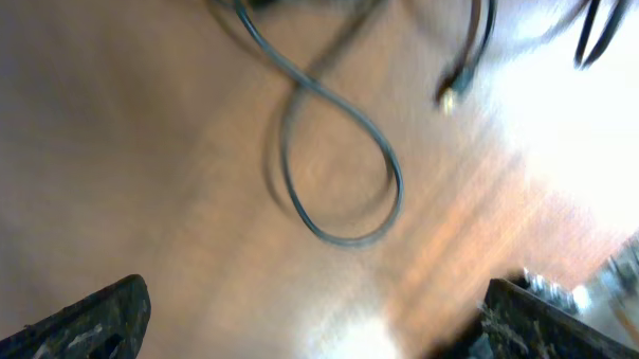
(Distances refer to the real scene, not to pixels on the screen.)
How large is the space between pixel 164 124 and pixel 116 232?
13.7cm

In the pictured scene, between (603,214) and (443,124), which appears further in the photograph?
(603,214)

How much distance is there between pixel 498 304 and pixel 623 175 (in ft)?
0.993

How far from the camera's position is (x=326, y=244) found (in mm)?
343

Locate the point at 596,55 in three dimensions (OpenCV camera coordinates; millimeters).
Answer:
(212, -95, 260)

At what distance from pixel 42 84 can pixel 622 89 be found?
486 mm

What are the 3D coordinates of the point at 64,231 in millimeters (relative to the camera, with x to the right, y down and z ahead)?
(-272, 55, 361)

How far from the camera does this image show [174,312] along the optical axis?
39.4cm

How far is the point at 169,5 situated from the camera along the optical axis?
26.8 centimetres

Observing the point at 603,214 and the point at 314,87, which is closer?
the point at 314,87

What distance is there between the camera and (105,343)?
0.262ft

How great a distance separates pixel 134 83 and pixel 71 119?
0.247ft

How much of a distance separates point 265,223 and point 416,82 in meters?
0.191

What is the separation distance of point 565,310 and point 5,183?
56.9 centimetres

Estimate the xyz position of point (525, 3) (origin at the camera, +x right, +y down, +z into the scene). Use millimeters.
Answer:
(152, -130, 250)

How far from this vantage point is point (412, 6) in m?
0.257

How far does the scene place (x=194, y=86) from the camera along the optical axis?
291 mm

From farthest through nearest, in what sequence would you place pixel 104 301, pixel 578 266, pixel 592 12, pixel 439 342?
pixel 439 342
pixel 578 266
pixel 592 12
pixel 104 301

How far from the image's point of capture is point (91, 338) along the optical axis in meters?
0.073

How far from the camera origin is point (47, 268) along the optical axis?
382 millimetres

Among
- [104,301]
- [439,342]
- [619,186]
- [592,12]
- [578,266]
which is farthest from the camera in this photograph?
[439,342]

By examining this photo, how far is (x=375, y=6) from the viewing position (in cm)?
25.8

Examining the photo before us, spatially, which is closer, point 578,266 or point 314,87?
point 314,87
